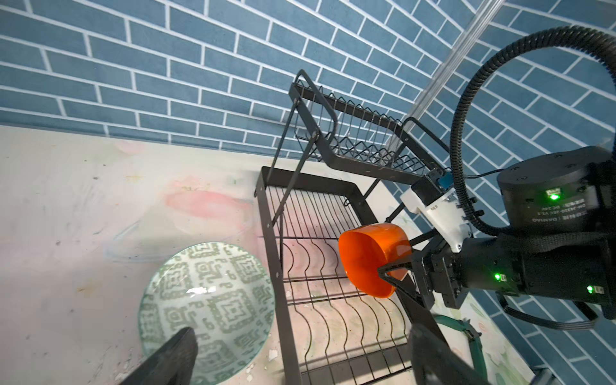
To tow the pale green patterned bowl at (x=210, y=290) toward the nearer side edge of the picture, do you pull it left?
Yes.

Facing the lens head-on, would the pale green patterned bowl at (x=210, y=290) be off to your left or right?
Right.

